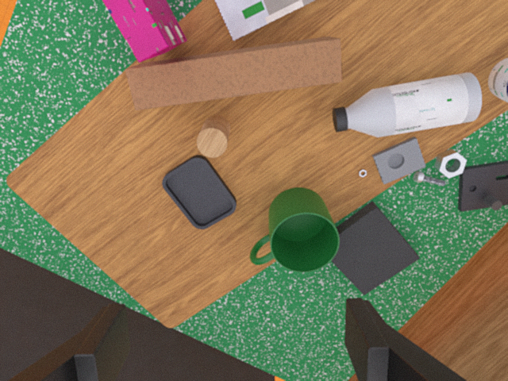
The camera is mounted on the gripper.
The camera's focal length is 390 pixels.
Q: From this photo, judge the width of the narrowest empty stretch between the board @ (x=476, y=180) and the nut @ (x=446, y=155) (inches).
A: 0.2
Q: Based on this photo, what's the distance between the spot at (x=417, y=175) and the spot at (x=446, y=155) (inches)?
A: 1.7
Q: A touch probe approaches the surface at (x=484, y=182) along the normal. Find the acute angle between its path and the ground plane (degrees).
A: 90
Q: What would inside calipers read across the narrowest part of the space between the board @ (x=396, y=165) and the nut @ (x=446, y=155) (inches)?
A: 0.6
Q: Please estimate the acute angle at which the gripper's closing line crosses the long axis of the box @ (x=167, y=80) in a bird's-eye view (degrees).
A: 6
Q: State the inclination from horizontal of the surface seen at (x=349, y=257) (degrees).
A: 0
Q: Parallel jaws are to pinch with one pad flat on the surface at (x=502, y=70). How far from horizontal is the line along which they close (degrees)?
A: 5
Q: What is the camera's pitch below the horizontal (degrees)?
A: 67
